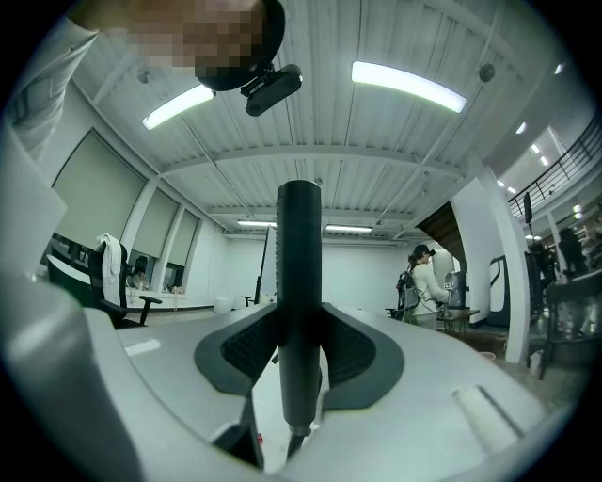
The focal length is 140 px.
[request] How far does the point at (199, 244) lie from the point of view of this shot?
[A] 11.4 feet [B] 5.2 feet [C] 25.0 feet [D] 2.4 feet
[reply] A
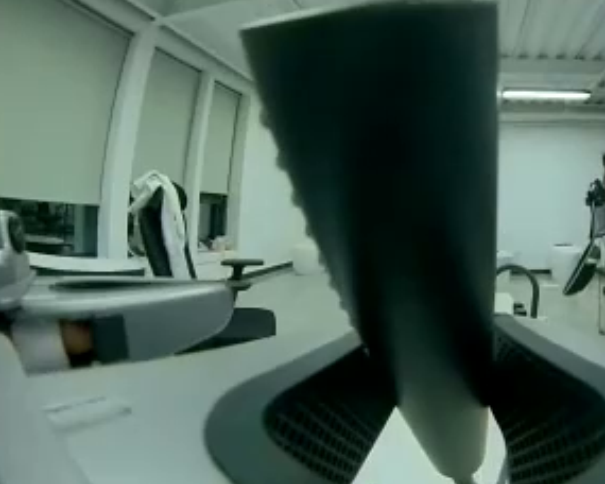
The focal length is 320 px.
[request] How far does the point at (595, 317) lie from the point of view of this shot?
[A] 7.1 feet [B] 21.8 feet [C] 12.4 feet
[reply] A
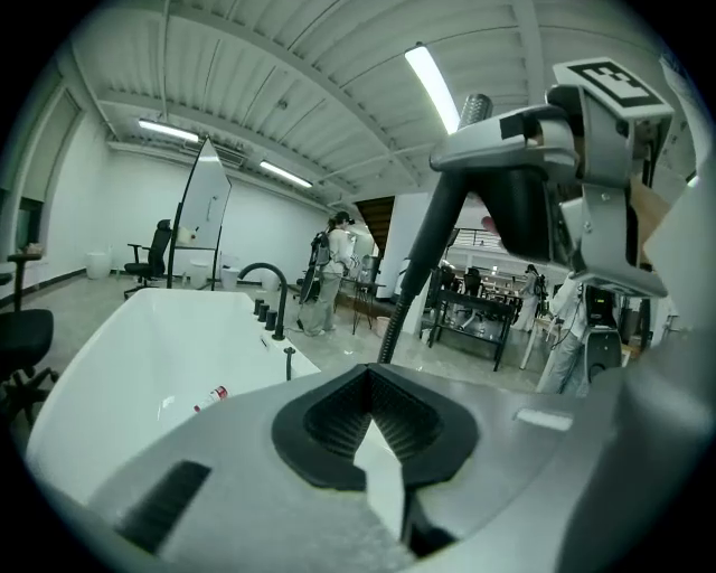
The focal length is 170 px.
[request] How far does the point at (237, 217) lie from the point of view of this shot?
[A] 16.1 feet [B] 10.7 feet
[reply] B
